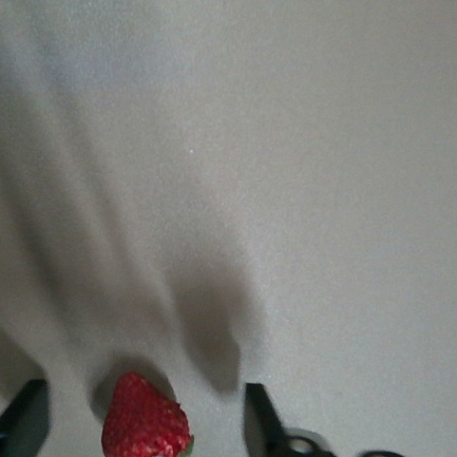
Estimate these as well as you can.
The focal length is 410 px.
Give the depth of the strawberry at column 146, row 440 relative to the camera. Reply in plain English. 13.0 centimetres, roughly.
